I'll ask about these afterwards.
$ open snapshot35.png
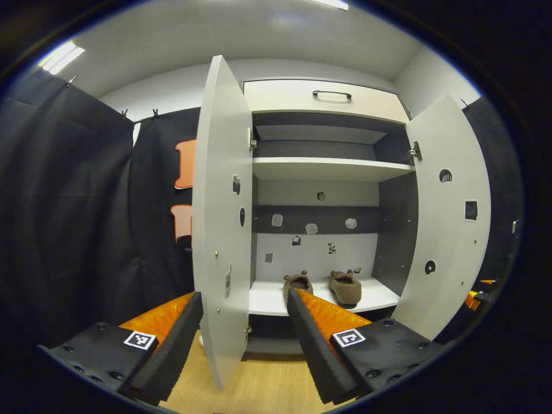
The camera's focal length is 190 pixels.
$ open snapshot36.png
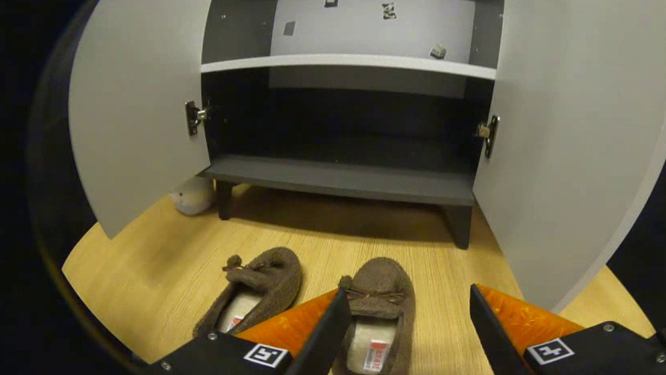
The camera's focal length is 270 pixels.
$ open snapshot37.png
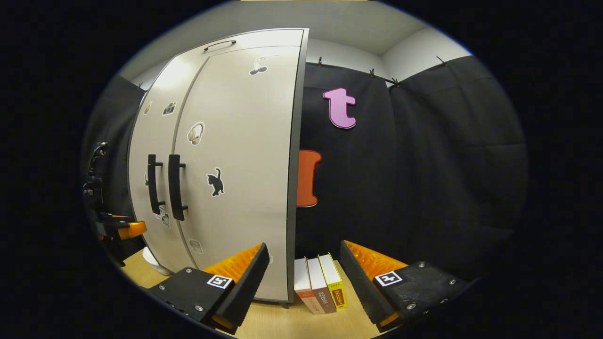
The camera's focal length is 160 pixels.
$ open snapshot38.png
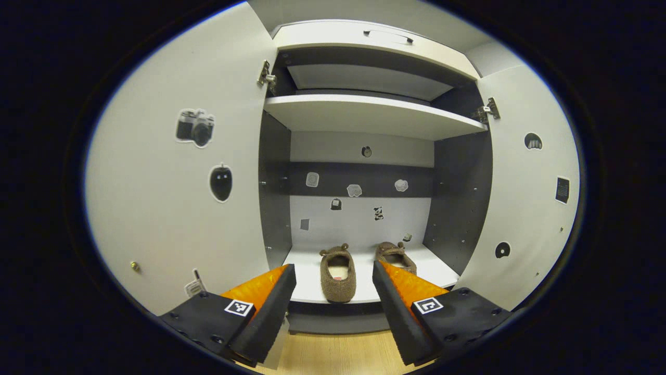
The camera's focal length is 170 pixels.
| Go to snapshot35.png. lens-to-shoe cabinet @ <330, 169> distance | 56.3 cm |
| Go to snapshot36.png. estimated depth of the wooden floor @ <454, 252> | 41.8 cm |
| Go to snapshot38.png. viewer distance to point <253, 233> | 24.4 cm |
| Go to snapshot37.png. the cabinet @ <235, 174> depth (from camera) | 25.3 cm |
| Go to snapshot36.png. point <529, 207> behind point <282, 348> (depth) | 10.9 cm |
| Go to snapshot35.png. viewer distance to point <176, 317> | 9.2 cm |
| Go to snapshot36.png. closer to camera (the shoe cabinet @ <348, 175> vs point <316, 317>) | Point <316, 317> |
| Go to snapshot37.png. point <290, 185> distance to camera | 25.7 cm |
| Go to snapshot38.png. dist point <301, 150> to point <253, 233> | 38.9 cm |
